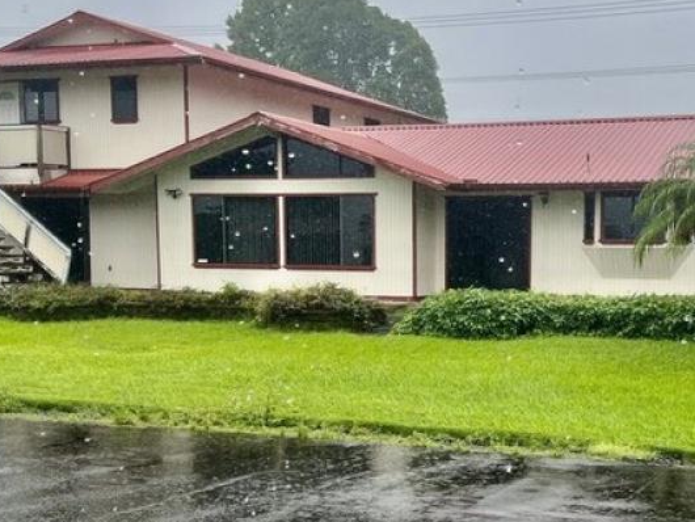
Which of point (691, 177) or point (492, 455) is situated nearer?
point (492, 455)

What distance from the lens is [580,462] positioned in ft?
28.9

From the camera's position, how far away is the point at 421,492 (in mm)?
7800

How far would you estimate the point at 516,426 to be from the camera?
10091 mm

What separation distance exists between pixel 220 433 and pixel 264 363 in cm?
481

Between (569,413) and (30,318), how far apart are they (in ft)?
45.5

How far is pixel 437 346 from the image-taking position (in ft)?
56.7

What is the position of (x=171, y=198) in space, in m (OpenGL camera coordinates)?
(-3.47, 1.20, -24.05)

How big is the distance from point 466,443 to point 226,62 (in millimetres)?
18099

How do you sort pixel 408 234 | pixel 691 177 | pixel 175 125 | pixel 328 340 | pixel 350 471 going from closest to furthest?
pixel 350 471
pixel 691 177
pixel 328 340
pixel 408 234
pixel 175 125

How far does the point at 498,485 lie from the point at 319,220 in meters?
14.9

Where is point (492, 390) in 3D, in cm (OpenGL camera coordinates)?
(156, -139, -1245)

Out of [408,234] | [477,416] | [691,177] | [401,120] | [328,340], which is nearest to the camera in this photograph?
[477,416]

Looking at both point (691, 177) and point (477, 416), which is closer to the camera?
point (477, 416)

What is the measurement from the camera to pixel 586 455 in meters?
9.06

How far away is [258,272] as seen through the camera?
75.8 ft

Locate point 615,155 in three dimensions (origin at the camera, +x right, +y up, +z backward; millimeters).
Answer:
(5174, 2046, -22430)

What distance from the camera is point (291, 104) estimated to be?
94.9 ft

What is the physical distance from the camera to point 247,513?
7.27m

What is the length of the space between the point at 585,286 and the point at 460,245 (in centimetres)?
276

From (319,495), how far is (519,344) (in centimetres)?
1014

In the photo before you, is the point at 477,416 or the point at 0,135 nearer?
the point at 477,416

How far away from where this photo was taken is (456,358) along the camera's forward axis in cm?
1566
